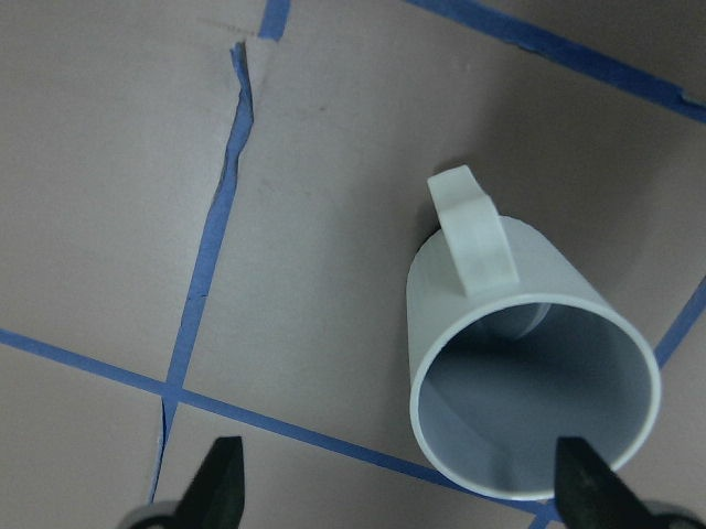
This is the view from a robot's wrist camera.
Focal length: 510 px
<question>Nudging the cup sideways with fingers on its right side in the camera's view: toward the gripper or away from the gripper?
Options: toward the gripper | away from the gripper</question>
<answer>toward the gripper</answer>
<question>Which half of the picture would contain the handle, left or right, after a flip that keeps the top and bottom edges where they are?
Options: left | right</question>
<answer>left</answer>
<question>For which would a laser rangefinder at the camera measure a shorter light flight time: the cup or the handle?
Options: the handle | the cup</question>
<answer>the handle</answer>
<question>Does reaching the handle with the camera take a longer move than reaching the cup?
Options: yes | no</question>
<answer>no</answer>
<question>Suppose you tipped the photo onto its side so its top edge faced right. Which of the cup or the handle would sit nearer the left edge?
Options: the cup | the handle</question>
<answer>the cup</answer>
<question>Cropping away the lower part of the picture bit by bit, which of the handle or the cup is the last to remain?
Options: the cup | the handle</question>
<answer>the handle</answer>
